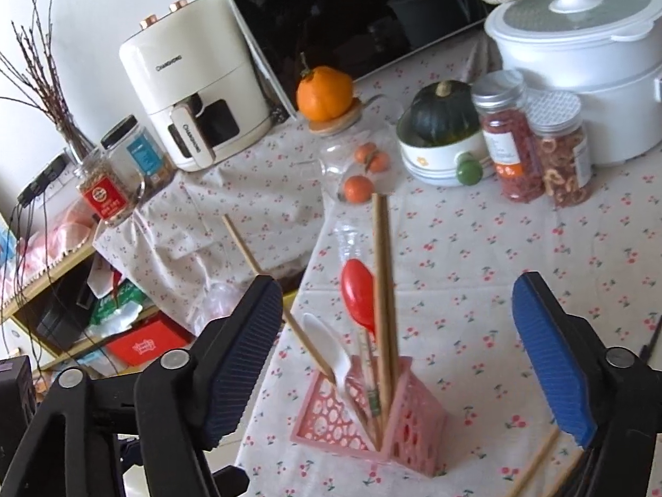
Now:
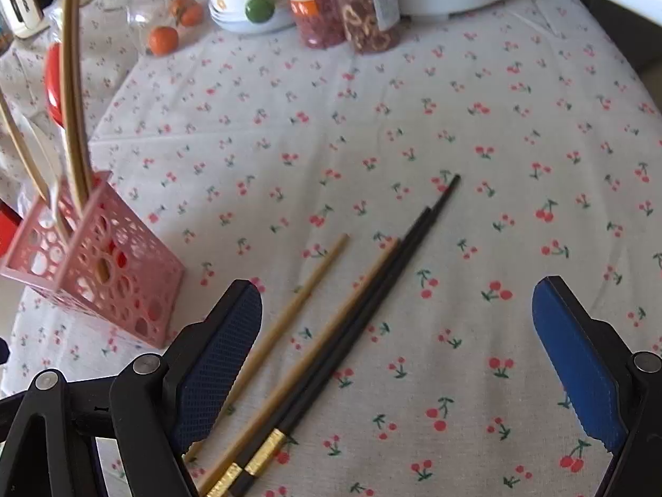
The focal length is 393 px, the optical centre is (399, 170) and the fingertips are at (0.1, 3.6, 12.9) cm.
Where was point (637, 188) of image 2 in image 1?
out of view
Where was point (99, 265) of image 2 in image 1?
[404, 430]
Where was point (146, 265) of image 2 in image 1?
[426, 418]
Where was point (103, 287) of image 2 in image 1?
[405, 445]
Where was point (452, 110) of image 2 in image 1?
[649, 257]
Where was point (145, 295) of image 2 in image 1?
[425, 442]
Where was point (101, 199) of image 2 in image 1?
[407, 380]
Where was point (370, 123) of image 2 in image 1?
[587, 276]
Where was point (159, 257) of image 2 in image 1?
[433, 409]
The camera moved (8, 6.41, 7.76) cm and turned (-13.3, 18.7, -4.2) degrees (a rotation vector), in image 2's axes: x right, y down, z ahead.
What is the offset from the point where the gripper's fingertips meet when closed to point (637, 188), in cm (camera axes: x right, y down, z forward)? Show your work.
Same point in image 1: out of view, so can't triangulate
Depth: about 24.2 cm
Right of the camera: about 17.0 cm
Down from the camera: about 1.3 cm
Offset = (right, down, depth) - fingertips = (17.0, 1.3, 24.2) - (0.1, 3.6, 12.9) = (16.9, -2.3, 11.3) cm
Is that point where the fingertips would close? no
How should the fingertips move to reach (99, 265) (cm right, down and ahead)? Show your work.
Same point in image 1: (404, 430)
Lens distortion: too large to triangulate
Depth: about 16.5 cm
Right of the camera: about -16.5 cm
Down from the camera: about 5.2 cm
Offset = (right, down, depth) - fingertips = (-16.5, 5.2, 16.5) - (0.1, 3.6, 12.9) = (-16.6, 1.6, 3.6) cm
Is that point where the fingertips would close? no
